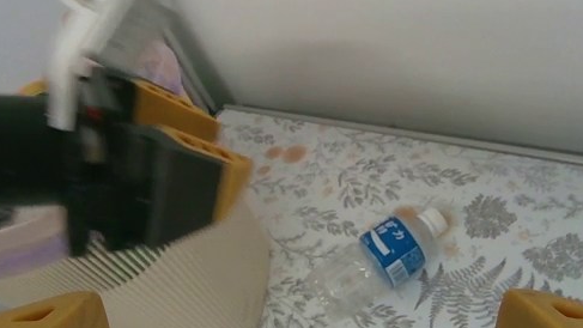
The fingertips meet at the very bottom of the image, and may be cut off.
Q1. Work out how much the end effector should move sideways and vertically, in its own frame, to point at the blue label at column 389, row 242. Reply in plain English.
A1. The alignment correction needed for the blue label at column 389, row 242 in gripper coordinates is 9.4 cm to the right and 24.0 cm down.

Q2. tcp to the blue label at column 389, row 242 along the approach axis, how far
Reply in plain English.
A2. In the pointing direction, the distance still to close between the jaws and the blue label at column 389, row 242 is 32.7 cm.

